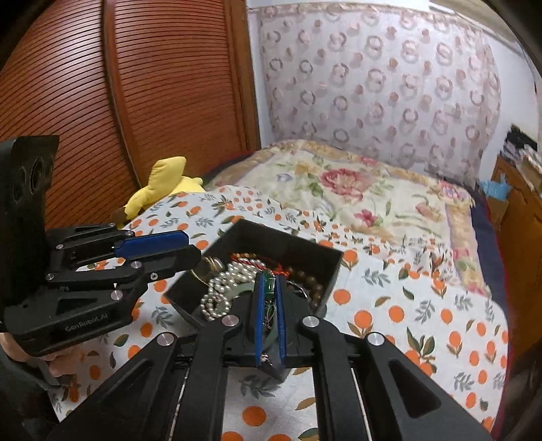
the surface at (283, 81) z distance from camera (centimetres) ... 169
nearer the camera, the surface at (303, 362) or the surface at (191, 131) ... surface at (303, 362)
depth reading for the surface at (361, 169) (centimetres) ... 105
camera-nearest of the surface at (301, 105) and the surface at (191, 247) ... surface at (191, 247)
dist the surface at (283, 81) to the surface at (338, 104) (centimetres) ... 61
